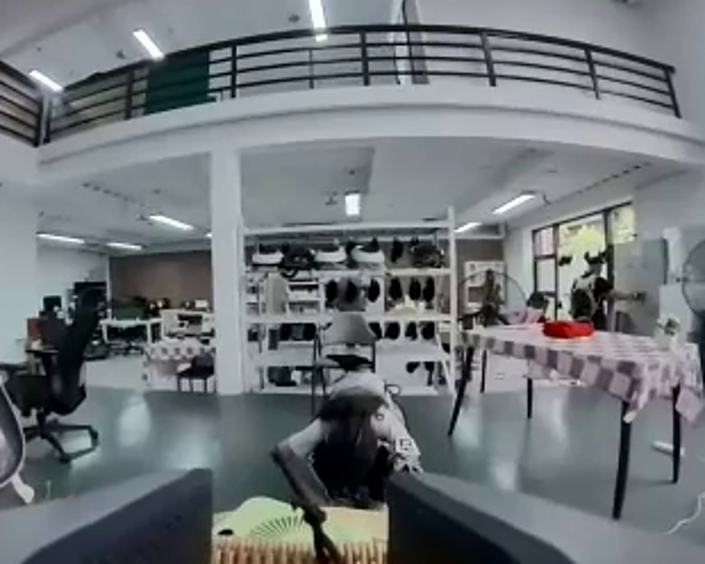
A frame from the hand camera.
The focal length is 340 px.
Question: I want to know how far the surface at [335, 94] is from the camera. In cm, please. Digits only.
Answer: 292

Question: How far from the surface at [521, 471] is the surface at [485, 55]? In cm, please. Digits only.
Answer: 374

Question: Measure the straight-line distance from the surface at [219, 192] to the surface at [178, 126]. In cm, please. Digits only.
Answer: 81

